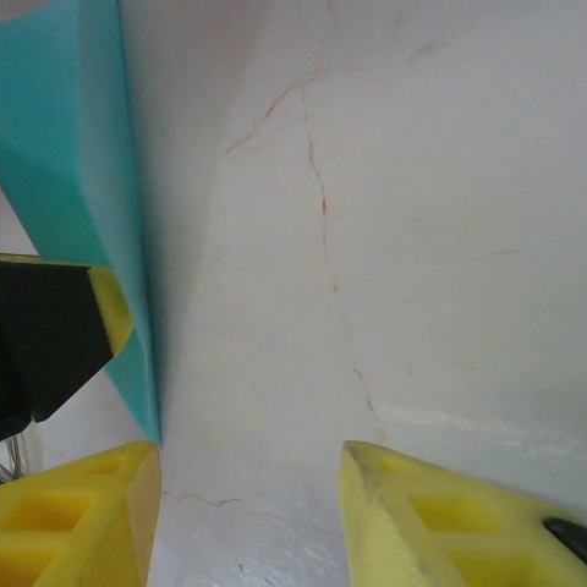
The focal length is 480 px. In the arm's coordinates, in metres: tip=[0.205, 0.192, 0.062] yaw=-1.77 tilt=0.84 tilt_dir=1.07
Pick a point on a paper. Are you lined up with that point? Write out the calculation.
Paper: at (34, 82)
Where the gripper would land, going straight down: (392, 386)
Gap right in the picture ~ -0.146 m
Gap up in the picture ~ 0.090 m
Picture right, in the arm's axes = (cos(yaw), sin(yaw)) = (cos(-1.77), sin(-1.77)) = (-0.198, -0.980)
Picture up, in the arm's axes = (-sin(yaw), cos(yaw)) = (0.980, -0.198)
Move = gap right * picture right + gap up * picture up = -0.146 * (-0.198, -0.980) + 0.090 * (0.980, -0.198) = (0.117, 0.125) m
Target = tip + move = (0.205, 0.192) + (0.117, 0.125) = (0.322, 0.317) m
Length of the move = sqrt(0.117**2 + 0.125**2) = 0.171 m
Lined up (within 0.02 m)? 0.171 >= 0.02, so no
